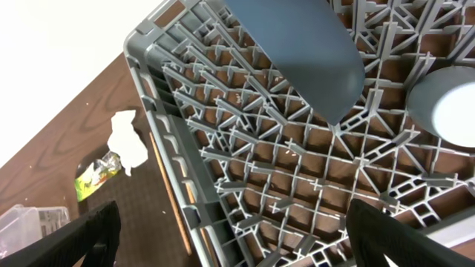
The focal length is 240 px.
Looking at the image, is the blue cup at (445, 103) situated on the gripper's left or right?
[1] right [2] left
1
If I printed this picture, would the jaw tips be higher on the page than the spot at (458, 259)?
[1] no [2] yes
2
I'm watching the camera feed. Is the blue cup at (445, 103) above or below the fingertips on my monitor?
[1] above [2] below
1
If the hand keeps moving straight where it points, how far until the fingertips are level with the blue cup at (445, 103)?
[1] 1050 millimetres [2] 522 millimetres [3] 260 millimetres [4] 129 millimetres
4
